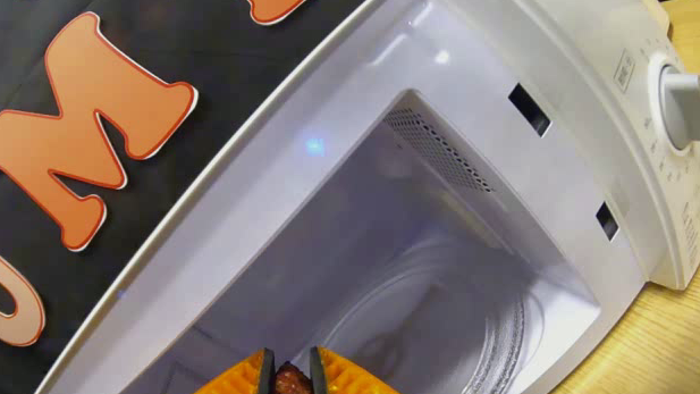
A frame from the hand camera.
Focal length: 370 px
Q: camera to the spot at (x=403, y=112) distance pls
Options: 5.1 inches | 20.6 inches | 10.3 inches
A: 5.1 inches
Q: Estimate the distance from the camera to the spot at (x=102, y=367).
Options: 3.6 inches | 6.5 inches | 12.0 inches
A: 3.6 inches
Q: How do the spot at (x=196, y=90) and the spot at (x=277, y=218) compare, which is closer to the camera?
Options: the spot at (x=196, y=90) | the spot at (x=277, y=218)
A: the spot at (x=277, y=218)
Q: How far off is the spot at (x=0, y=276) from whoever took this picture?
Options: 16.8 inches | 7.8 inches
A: 16.8 inches
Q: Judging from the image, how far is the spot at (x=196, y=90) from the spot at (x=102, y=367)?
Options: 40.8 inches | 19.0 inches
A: 19.0 inches
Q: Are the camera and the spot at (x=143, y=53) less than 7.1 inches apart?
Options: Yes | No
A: No
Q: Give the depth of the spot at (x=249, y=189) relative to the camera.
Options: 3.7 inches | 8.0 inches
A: 3.7 inches
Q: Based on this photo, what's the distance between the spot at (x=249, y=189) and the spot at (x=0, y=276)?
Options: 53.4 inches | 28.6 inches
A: 28.6 inches
